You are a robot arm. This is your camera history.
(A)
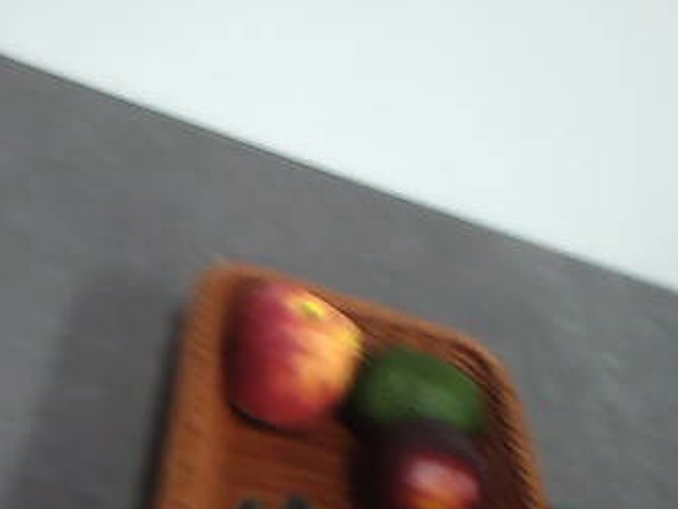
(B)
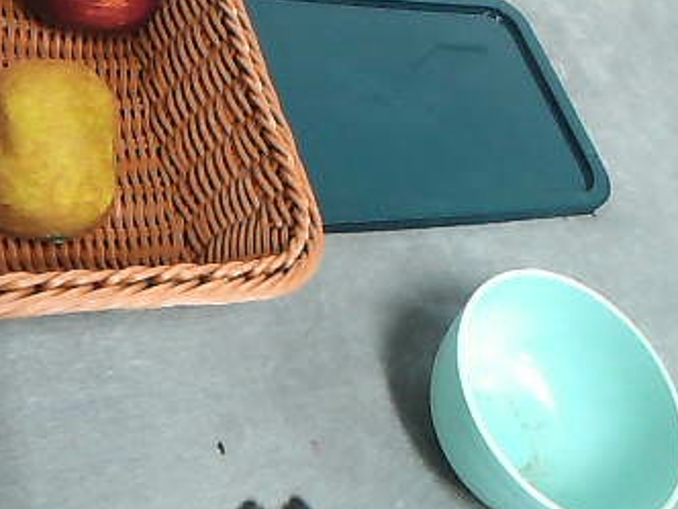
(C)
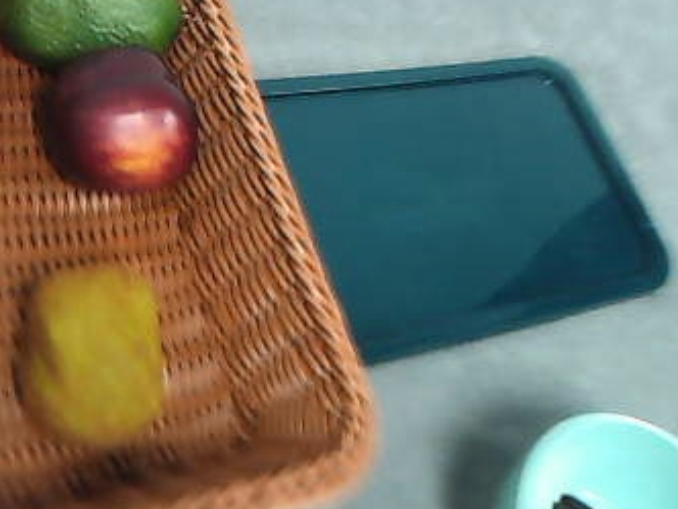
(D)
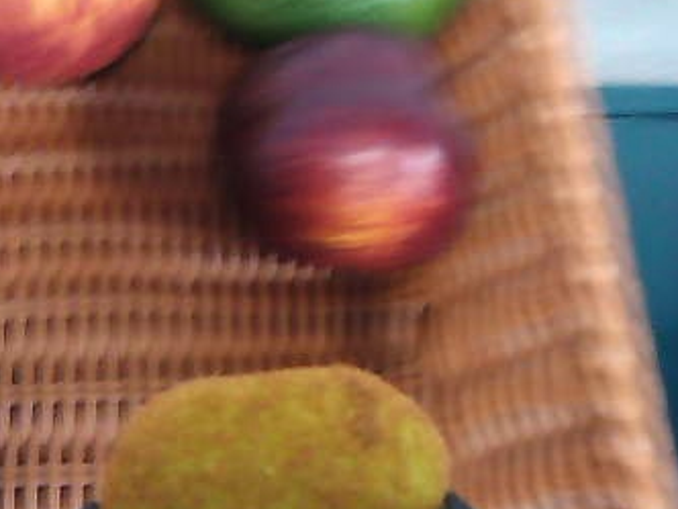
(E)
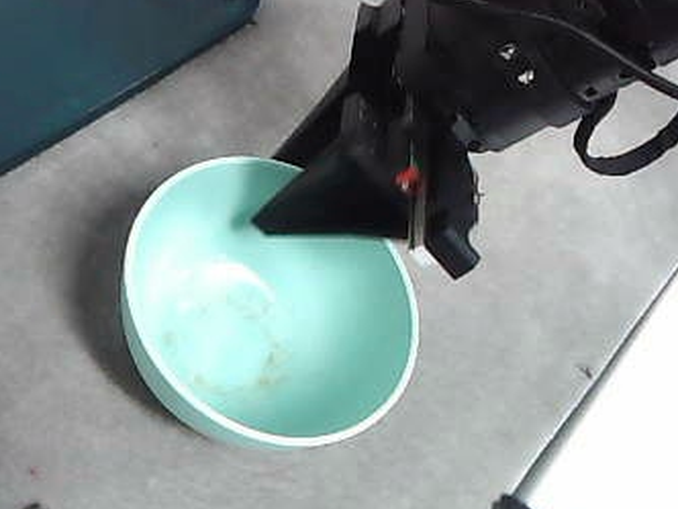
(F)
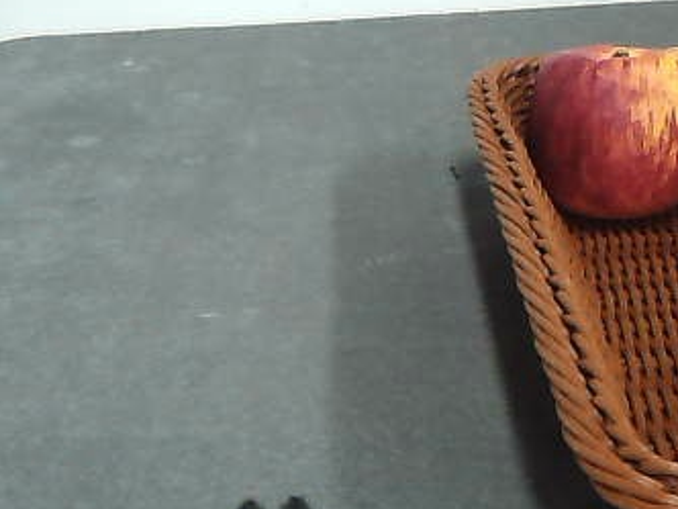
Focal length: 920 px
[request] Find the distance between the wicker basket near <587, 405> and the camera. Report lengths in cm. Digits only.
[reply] 22.5
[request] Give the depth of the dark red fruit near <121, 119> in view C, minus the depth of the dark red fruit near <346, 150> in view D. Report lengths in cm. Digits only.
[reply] 16.1
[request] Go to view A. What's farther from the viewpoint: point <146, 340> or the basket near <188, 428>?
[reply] point <146, 340>
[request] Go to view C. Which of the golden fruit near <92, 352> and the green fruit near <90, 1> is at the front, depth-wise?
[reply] golden fruit
